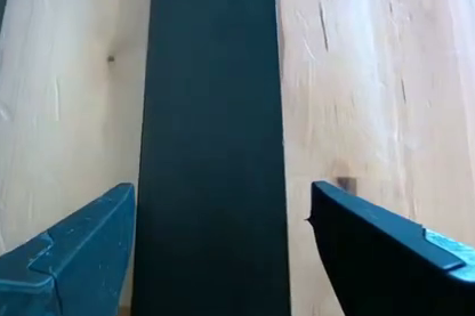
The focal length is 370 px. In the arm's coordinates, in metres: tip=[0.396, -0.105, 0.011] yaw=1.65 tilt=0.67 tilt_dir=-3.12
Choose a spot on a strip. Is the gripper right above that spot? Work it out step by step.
Strip: pixel (214, 103)
Where the gripper would land: (220, 207)
Gap right in the picture ≈ -0.001 m
Gap up in the picture ≈ 0.038 m
Picture right, in the arm's axes = (cos(yaw), sin(yaw)) = (cos(1.65), sin(1.65)) = (-0.079, 0.997)
Picture up, in the arm's axes = (-sin(yaw), cos(yaw)) = (-0.997, -0.079)
Move = gap right · picture right + gap up · picture up = -0.001 · (-0.079, 0.997) + 0.038 · (-0.997, -0.079) = (-0.038, -0.004) m
New position = tip + move = (0.396, -0.105) + (-0.038, -0.004) = (0.358, -0.109) m
Distance to move = √((-0.038)² + (-0.004)²) = 0.038 m
Lined up (within 0.02 m)? 0.038 ≥ 0.02, so no
